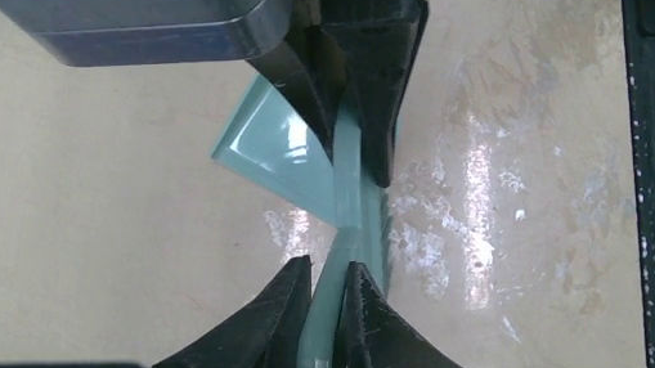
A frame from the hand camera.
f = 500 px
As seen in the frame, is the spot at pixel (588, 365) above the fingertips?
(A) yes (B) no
(B) no
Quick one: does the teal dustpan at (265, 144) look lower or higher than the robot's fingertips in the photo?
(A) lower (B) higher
(B) higher
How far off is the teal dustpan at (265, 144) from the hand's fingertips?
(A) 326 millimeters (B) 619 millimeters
(A) 326 millimeters
